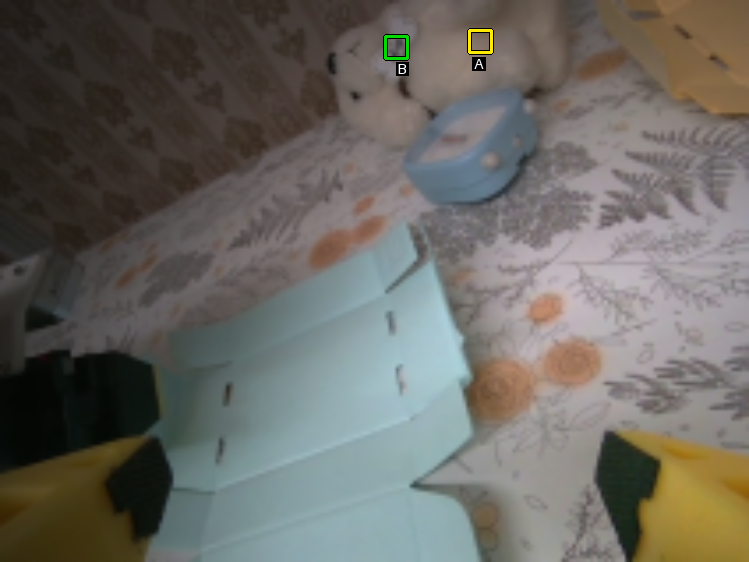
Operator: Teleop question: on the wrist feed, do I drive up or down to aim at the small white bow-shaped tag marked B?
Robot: In my own camera frame, to point at the small white bow-shaped tag marked B I have to go up.
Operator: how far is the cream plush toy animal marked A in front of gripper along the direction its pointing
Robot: The gripper's remaining advance to be level with the cream plush toy animal marked A is 33.7cm.
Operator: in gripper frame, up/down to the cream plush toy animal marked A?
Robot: For the arm to point straight at the cream plush toy animal marked A, its up/down shift in the gripper's own frame is 9.1cm up.
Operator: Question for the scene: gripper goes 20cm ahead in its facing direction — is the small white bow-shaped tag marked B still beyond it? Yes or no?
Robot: Yes
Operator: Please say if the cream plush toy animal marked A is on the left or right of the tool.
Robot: Relative to the gripper, the cream plush toy animal marked A is on the right.
